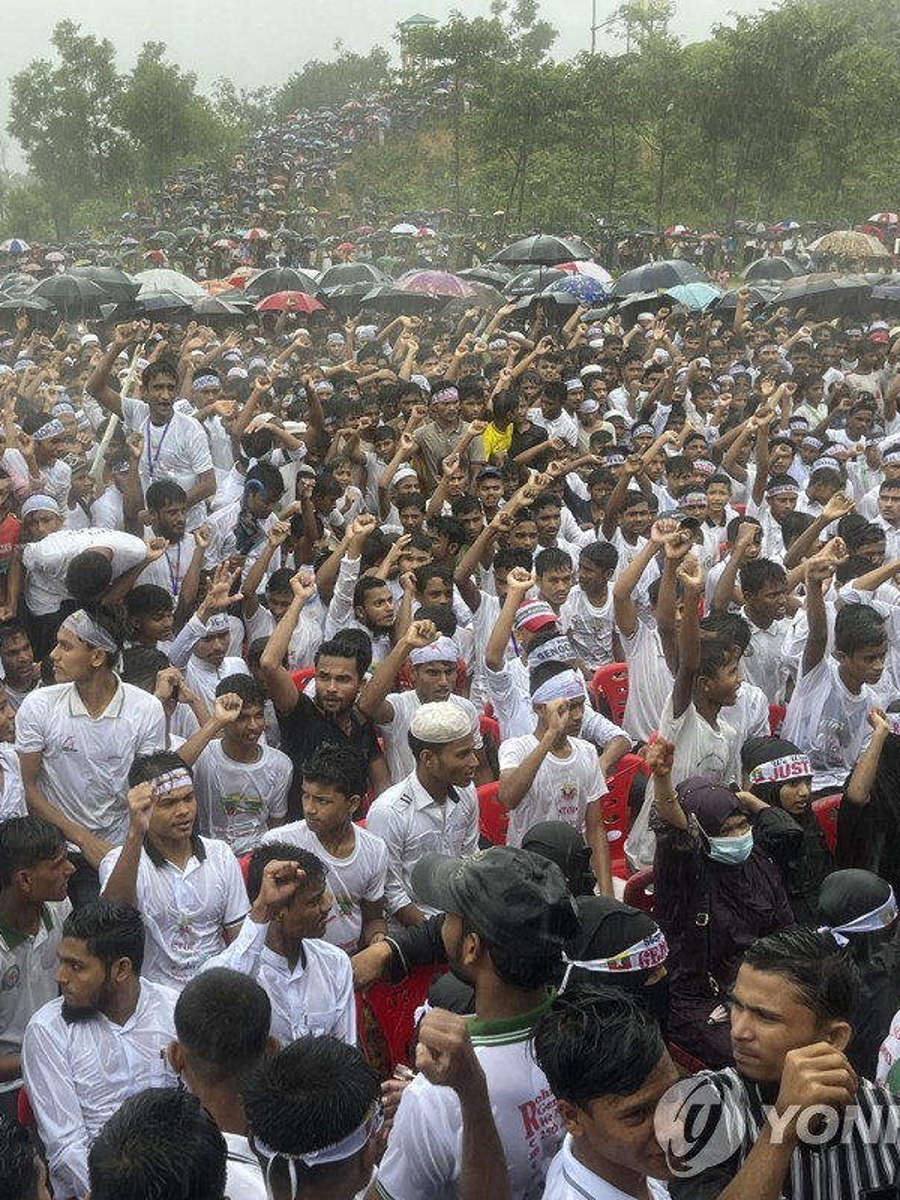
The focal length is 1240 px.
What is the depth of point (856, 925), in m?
3.781
